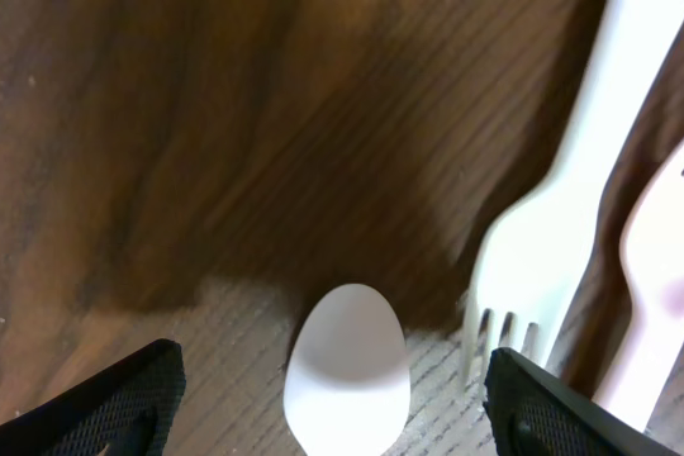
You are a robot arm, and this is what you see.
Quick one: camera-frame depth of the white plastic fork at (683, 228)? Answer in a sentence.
The white plastic fork at (683, 228) sits about 4.0 inches away.

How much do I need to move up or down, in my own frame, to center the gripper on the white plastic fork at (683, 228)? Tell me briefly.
Estimate: 1.1 inches up.

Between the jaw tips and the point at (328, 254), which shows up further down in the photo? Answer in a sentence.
In the photo, the jaw tips appear further down.

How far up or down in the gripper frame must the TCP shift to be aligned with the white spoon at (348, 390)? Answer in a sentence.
That's 0.7 inches down, gripper frame.

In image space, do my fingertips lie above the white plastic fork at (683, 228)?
No.

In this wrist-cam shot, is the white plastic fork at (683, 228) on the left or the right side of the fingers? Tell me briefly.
Hmm, right.

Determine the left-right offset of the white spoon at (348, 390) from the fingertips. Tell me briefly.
For the white spoon at (348, 390): 0.2 inches right.

